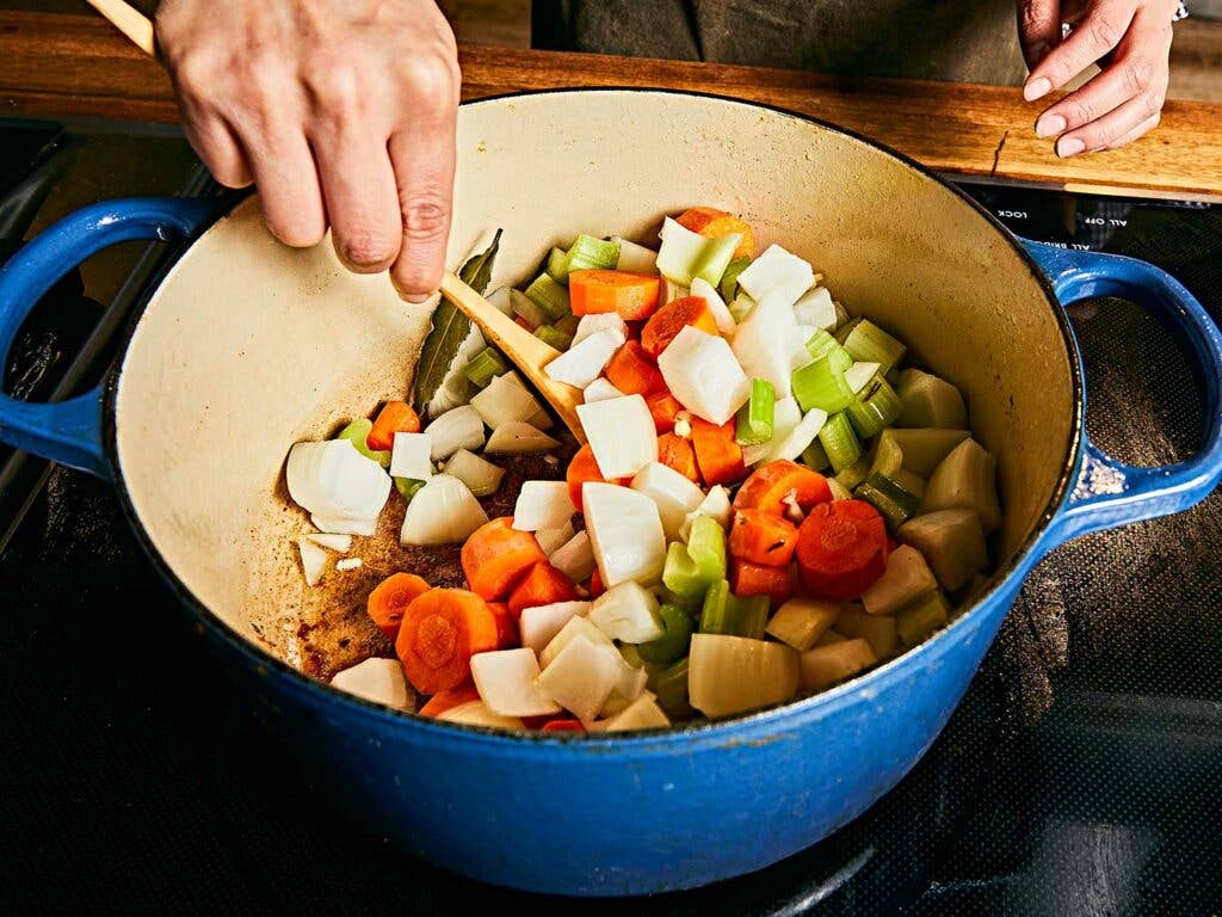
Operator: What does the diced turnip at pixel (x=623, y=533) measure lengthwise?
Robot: About 31 mm
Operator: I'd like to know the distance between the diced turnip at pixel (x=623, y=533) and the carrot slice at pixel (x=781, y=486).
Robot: About 45 mm
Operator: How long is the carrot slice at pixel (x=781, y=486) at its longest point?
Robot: About 25 mm
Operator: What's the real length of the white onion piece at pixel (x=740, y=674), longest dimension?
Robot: About 27 mm
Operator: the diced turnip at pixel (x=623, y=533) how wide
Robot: About 20 mm
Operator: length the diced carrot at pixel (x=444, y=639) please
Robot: About 30 mm
